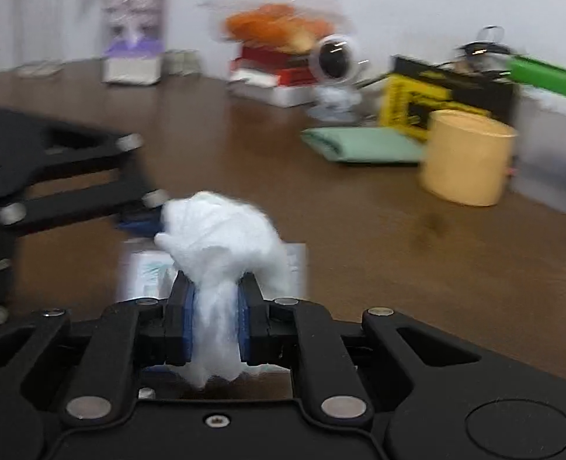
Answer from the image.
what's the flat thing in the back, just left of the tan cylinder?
a folded green cloth
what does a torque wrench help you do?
it lets you tighten a bolt or nut to a specific amount of torque.
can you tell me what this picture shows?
a black robot gripper is holding a crumpled white tissue or cloth over a brown table, with another black arm on the left and assorted items blurred in the background.
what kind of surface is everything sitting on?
it's all on a brown tabletop with a slightly shiny finish.
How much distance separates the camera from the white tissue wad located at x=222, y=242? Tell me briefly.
The camera is separated from the white tissue wad located at x=222, y=242 by 0.138 meters.
